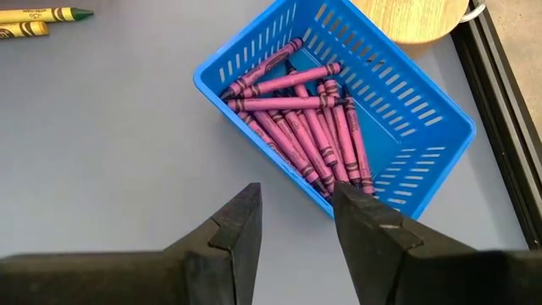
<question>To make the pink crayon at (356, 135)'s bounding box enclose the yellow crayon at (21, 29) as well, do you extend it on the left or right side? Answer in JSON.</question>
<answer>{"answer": "left"}</answer>
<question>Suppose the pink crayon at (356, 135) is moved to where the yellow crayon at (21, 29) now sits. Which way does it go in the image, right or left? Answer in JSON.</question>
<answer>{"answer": "left"}</answer>
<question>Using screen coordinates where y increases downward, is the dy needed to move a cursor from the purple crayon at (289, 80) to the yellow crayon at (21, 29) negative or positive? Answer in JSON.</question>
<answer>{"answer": "negative"}</answer>
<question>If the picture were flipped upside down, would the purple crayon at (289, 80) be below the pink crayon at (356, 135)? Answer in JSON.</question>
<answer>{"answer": "yes"}</answer>
